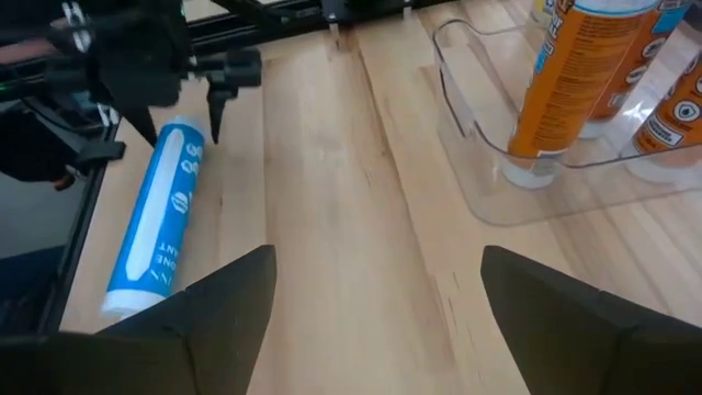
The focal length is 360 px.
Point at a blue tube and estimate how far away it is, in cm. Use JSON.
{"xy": [149, 251], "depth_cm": 30.0}
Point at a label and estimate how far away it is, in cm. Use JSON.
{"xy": [590, 36], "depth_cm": 20.8}
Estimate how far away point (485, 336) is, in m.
0.27
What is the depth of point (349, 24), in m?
0.52
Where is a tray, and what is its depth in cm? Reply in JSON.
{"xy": [486, 59], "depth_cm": 44.1}
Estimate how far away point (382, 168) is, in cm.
37.1
